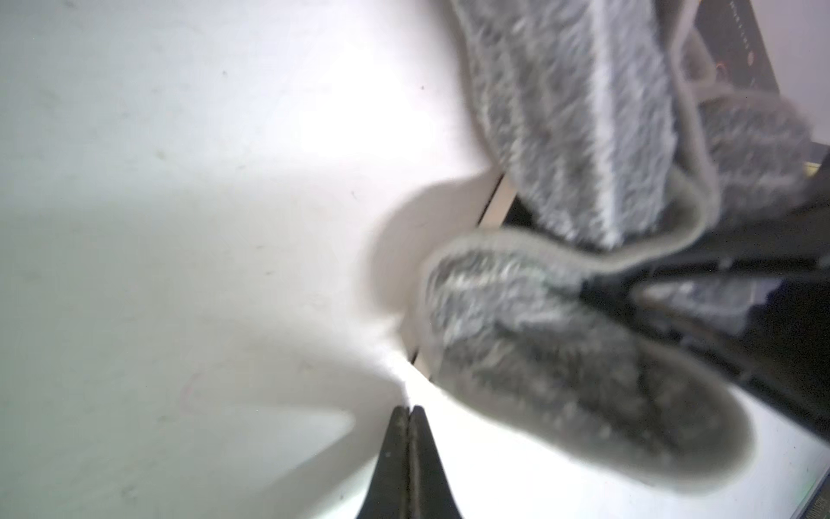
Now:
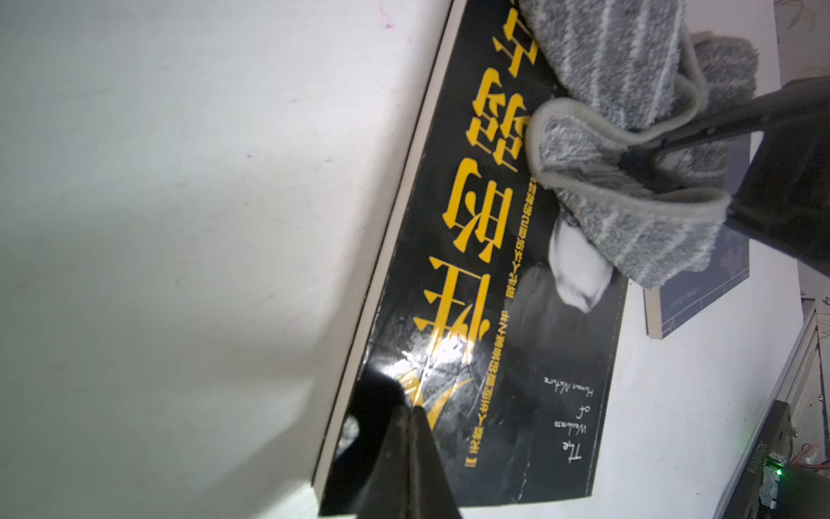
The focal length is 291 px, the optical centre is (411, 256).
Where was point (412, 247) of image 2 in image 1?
moved
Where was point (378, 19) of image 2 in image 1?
out of view
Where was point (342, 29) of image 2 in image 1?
out of view
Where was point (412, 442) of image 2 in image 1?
on the gripper
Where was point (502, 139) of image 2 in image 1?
moved
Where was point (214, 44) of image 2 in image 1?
out of view
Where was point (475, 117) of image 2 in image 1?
moved
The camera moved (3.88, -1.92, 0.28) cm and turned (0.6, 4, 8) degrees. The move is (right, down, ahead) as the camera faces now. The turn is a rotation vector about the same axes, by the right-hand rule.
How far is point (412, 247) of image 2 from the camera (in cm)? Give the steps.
Same point in image 1: it moved, so can't triangulate
Depth ~ 10.4 cm
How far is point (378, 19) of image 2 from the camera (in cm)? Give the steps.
Same point in image 1: out of view, so can't triangulate
Depth ~ 10.2 cm
